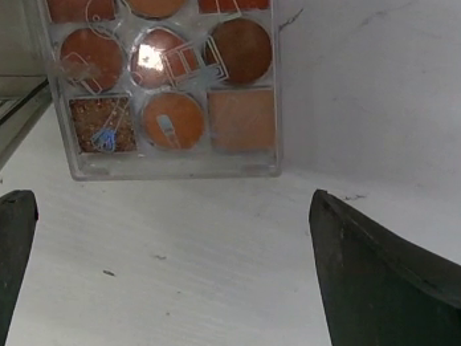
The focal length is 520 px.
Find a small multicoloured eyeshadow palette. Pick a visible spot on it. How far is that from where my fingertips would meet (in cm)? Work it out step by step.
Where the fingertips would meet: at (171, 201), depth ≈ 14.9 cm
Small multicoloured eyeshadow palette: at (159, 41), depth ≈ 14.6 cm
Forward = object depth − fingertip depth = 14.6 − 14.9 = -0.3 cm
Right of the fingertips ≈ -0.3 cm
Down from the fingertips ≈ -4.5 cm
Distance = √(forward² + right² + down²) = √((-0.3)² + (-0.3)² + (-4.5)²) = 4.5 cm
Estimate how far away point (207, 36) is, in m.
0.143
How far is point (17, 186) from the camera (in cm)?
17.9
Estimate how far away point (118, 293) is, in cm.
19.8
